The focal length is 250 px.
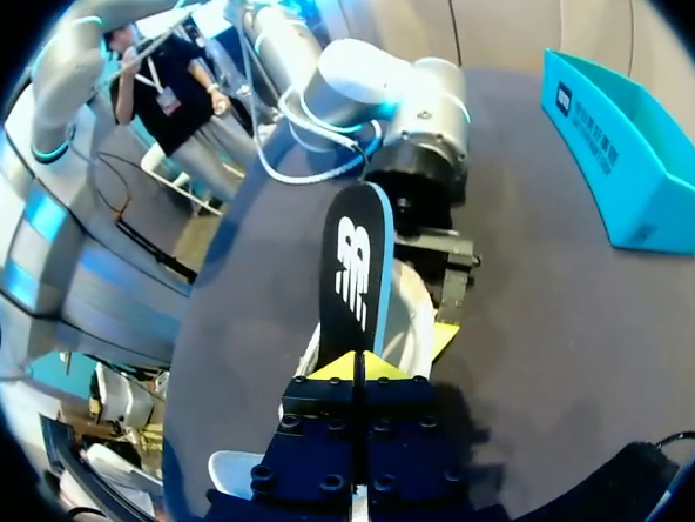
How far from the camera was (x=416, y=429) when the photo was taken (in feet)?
0.21

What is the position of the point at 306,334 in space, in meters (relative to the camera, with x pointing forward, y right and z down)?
(0.269, -0.046, 0.083)

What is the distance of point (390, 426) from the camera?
0.07 metres

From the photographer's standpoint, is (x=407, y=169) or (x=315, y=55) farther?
(x=315, y=55)

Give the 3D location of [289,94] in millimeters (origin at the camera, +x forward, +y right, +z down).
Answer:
(289, -86, -236)

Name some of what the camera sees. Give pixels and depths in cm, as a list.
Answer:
- insole (355, 268): 12.7 cm

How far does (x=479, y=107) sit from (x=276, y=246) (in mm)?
458

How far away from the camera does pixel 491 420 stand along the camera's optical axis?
0.17m

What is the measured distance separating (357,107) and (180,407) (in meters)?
0.49

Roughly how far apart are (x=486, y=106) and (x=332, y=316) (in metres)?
0.50

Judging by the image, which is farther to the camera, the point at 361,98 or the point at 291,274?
the point at 291,274

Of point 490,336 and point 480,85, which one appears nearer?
point 490,336

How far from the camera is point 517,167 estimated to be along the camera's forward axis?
27.9cm

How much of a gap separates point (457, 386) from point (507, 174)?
0.28 meters

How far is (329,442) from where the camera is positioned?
0.199 feet

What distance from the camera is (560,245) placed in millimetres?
211

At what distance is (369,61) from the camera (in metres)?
0.22

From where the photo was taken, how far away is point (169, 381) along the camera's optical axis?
0.986 feet
